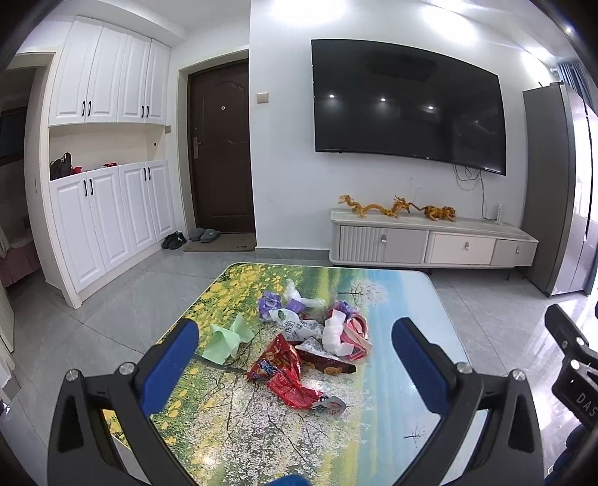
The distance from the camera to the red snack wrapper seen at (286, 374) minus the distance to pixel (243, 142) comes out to -72.4 inches.
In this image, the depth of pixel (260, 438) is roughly 8.5 inches.
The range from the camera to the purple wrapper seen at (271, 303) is 17.5 inches.
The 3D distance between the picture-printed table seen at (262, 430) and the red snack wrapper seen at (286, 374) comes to 3.6 inches.
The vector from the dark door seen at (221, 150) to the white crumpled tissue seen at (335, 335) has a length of 93.9 inches.
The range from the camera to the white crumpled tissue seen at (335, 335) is 13.6 inches.
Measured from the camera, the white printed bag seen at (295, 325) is 14.5 inches away.
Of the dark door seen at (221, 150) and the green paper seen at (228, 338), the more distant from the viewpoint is the dark door.
